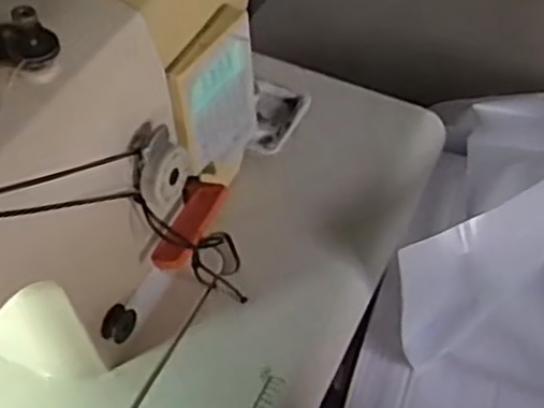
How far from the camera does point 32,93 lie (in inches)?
16.21

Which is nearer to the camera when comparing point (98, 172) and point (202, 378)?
point (98, 172)

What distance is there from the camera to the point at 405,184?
67.6cm

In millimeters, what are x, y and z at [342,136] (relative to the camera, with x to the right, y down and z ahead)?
(67, -61, 722)

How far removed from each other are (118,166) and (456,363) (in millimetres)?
414

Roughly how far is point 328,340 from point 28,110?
0.917 ft

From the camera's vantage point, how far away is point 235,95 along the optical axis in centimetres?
56.5

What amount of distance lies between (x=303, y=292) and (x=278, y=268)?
0.028 meters

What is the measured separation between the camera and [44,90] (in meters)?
0.416

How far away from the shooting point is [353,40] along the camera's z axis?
1352 millimetres

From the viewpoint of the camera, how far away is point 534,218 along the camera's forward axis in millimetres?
623

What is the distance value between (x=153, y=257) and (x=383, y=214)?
21.4 centimetres

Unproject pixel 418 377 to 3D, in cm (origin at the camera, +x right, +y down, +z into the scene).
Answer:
(14.7, 17.3, 74.2)

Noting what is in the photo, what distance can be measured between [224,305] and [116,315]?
0.087 metres

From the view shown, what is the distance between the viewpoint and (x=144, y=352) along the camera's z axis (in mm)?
556

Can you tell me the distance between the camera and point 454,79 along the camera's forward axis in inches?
49.32

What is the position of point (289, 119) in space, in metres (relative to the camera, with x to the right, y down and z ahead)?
(0.018, -0.076, 0.723)

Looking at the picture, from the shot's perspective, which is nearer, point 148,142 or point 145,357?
point 148,142

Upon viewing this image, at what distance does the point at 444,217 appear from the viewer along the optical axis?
0.859 meters

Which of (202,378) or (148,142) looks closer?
(148,142)

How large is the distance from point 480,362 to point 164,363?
33.3 centimetres
